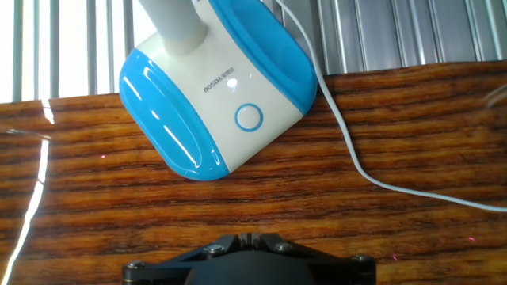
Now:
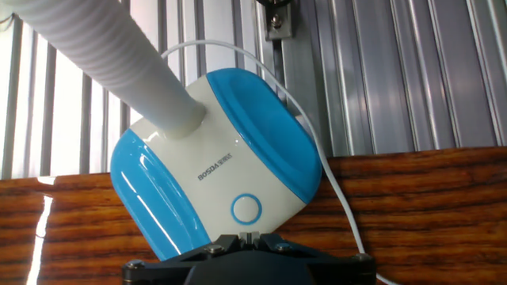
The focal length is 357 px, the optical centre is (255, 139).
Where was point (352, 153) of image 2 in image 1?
[345, 71]
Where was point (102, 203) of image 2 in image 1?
[111, 121]
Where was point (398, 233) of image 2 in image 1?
[386, 140]
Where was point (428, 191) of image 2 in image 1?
[414, 103]
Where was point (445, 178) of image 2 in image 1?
[430, 90]
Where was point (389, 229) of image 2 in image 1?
[378, 137]
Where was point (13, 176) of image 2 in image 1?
[23, 99]
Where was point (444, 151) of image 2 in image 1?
[429, 66]
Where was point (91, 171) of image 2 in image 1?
[99, 92]
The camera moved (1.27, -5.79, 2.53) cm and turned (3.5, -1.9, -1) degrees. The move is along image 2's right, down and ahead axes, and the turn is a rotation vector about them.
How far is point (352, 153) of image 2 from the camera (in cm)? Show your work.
Same point in image 1: (345, 71)
Lens distortion: small
With the camera's turn undone = (345, 71) rotated by (-3.5, 1.9, 1) degrees = (358, 95)
Parallax in y = 95 - 153 = -58 px
Pixels from centre = 95 - 139 = -44 px
Depth = (focal length · move down - pixels from centre · move ahead) / parallax = (357 · (-5.79) - (-44) · 2.53) / (-58) = (-2067.03 - (-111.32)) / (-58) = -1955.71 / (-58) = 33.7 cm
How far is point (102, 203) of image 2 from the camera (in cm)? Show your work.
Same point in image 1: (111, 121)
Lens distortion: small
With the camera's turn undone = (111, 121) rotated by (-3.5, 1.9, 1) degrees = (125, 141)
Parallax in y = 141 - 203 = -62 px
Pixels from centre = 141 - 139 = 2 px
Depth = (focal length · move down - pixels from centre · move ahead) / parallax = (357 · (-5.79) - 2 · 2.53) / (-62) = (-2067.03 - 5.06) / (-62) = -2072.09 / (-62) = 33.4 cm
